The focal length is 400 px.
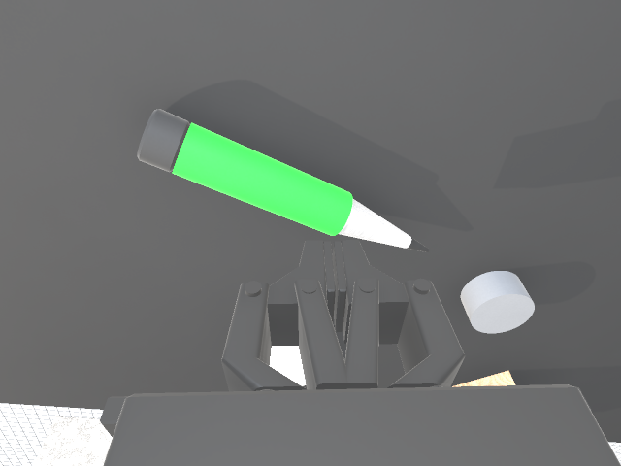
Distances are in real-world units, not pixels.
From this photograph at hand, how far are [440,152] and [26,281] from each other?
18.8 centimetres

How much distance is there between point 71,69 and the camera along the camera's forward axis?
12.3 centimetres

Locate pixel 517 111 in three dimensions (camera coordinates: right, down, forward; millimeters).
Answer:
(71, -42, 138)

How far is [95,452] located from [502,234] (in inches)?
97.18

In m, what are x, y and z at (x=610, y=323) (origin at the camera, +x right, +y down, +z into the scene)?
(0.166, 0.050, 0.220)

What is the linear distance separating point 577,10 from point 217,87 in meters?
0.11

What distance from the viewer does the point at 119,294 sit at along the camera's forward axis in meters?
0.19

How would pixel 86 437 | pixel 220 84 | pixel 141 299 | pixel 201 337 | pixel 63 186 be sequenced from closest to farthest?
pixel 220 84
pixel 63 186
pixel 141 299
pixel 201 337
pixel 86 437

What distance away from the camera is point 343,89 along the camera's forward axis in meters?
0.13

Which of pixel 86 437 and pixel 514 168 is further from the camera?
pixel 86 437

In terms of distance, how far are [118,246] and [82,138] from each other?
0.165 ft

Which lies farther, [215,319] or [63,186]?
[215,319]

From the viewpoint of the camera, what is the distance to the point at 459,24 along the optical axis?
4.70 inches

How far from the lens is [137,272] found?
0.18m

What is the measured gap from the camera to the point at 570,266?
18.9 centimetres

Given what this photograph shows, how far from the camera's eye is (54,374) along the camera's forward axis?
0.760ft

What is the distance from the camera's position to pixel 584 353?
9.40 inches

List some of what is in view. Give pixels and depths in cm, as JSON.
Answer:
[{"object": "cap", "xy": [497, 302], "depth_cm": 18.1}, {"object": "marker", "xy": [261, 181], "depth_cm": 13.3}]
